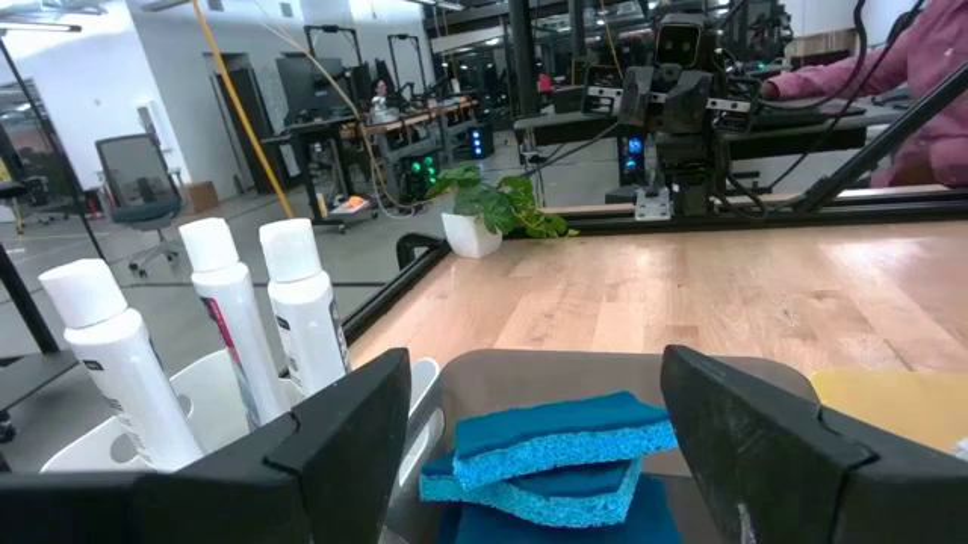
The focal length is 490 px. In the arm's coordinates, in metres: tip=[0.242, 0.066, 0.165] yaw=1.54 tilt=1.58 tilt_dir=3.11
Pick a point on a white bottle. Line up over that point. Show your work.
White bottle: pixel (106, 333)
Where the gripper would land: below the picture
Offset right in the picture ≈ -0.203 m
Offset up in the picture ≈ 0.115 m
Picture right, in the arm's axes = (cos(yaw), sin(yaw)) = (cos(1.54), sin(1.54)) = (0.031, 1.000)
Picture up, in the arm's axes = (-sin(yaw), cos(yaw)) = (-1.000, 0.031)
Move = offset right × picture right + offset up × picture up = -0.203 × (0.031, 1.000) + 0.115 × (-1.000, 0.031) = (-0.121, -0.199) m
Goal = tip + move = (0.242, 0.066) + (-0.121, -0.199) = (0.121, -0.133) m
Length of the move = √((-0.121)² + (-0.199)²) = 0.233 m
Lined up to begin with (within 0.02 m)? 0.233 ≥ 0.02, so no
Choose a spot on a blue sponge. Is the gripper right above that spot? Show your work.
Blue sponge: pixel (519, 440)
Where the gripper would land: below the picture
Offset right in the picture ≈ -0.010 m
Offset up in the picture ≈ 0.097 m
Picture right, in the arm's axes = (cos(yaw), sin(yaw)) = (cos(1.54), sin(1.54)) = (0.031, 1.000)
Picture up, in the arm's axes = (-sin(yaw), cos(yaw)) = (-1.000, 0.031)
Move = offset right × picture right + offset up × picture up = -0.010 × (0.031, 1.000) + 0.097 × (-1.000, 0.031) = (-0.097, -0.007) m
Goal = tip + move = (0.242, 0.066) + (-0.097, -0.007) = (0.145, 0.059) m
Length of the move = √((-0.097)² + (-0.007)²) = 0.097 m
Lined up (within 0.02 m)? 0.097 ≥ 0.02, so no
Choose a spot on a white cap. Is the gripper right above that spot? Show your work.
White cap: pixel (79, 284)
Where the gripper would land: below the picture
Offset right in the picture ≈ -0.211 m
Offset up in the picture ≈ 0.121 m
Picture right, in the arm's axes = (cos(yaw), sin(yaw)) = (cos(1.54), sin(1.54)) = (0.031, 1.000)
Picture up, in the arm's axes = (-sin(yaw), cos(yaw)) = (-1.000, 0.031)
Move = offset right × picture right + offset up × picture up = -0.211 × (0.031, 1.000) + 0.121 × (-1.000, 0.031) = (-0.128, -0.207) m
Goal = tip + move = (0.242, 0.066) + (-0.128, -0.207) = (0.114, -0.141) m
Length of the move = √((-0.128)² + (-0.207)²) = 0.243 m
Lined up (within 0.02 m)? 0.243 ≥ 0.02, so no
